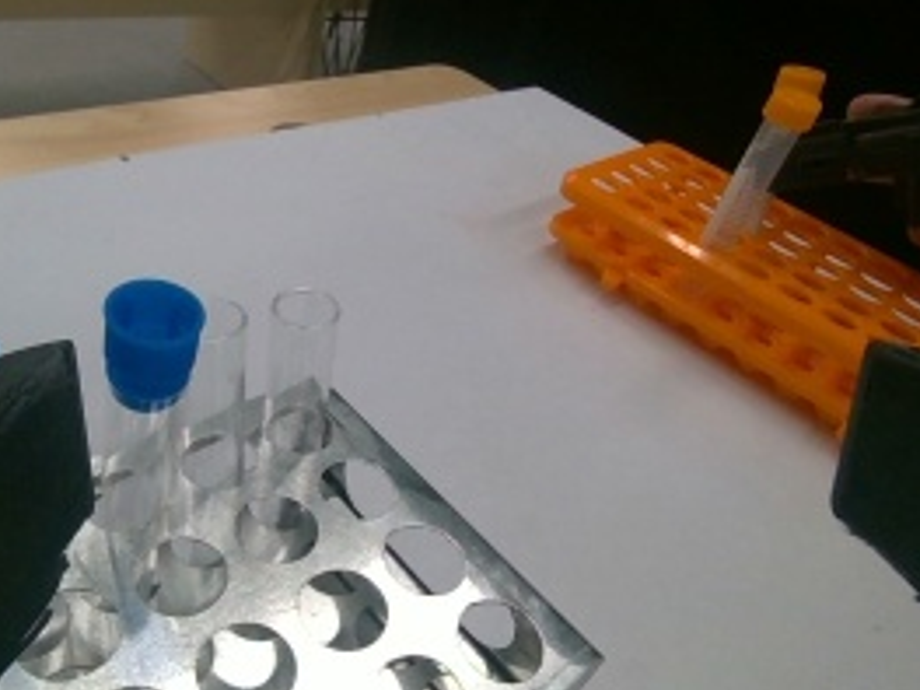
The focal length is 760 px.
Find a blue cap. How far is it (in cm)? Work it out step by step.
Position in the image: (152, 309)
Opposite edges: (155, 281), (155, 408)
Apparent size = 408 - 281 = 127 px
True size: about 2.1 cm
Distance = focal length * true size / apparent size = 760 * 2.1 / 127 = 12.6 cm
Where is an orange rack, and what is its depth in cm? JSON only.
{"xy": [785, 299], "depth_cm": 35.7}
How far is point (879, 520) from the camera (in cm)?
8.7
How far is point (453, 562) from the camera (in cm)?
17.1
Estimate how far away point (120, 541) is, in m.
0.157
